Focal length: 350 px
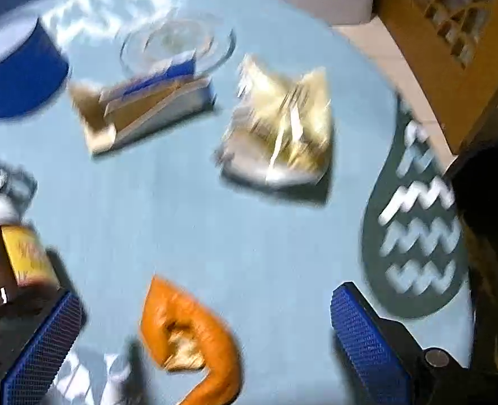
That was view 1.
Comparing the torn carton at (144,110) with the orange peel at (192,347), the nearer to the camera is the orange peel.
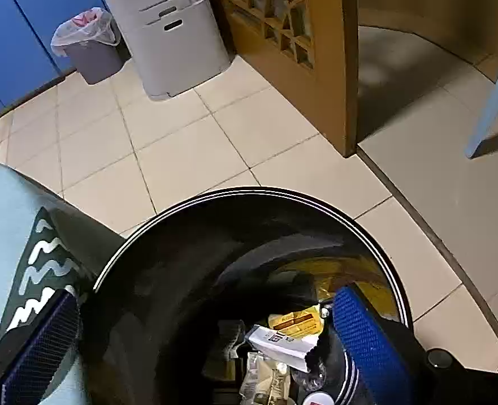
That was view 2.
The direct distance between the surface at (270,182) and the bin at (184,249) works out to 69 cm.
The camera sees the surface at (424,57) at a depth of 109 cm.
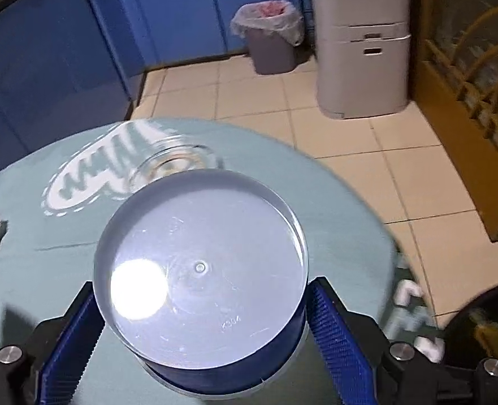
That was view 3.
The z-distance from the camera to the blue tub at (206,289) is 10 cm.
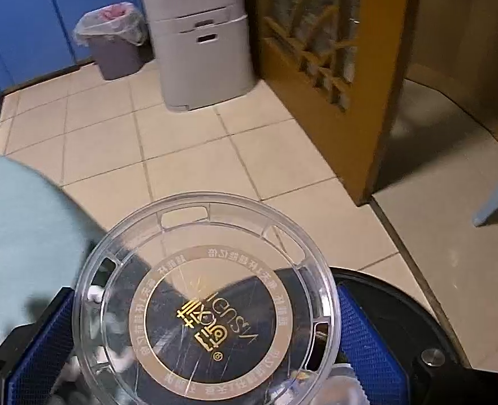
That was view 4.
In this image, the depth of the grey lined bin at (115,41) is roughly 127 cm.
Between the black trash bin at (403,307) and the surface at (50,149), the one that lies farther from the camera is the surface at (50,149).
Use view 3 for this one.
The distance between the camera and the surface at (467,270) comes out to 79 cm.
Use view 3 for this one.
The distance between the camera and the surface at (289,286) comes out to 10 cm.
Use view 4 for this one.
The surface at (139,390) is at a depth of 9 cm.
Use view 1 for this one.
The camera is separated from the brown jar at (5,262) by 12 cm.
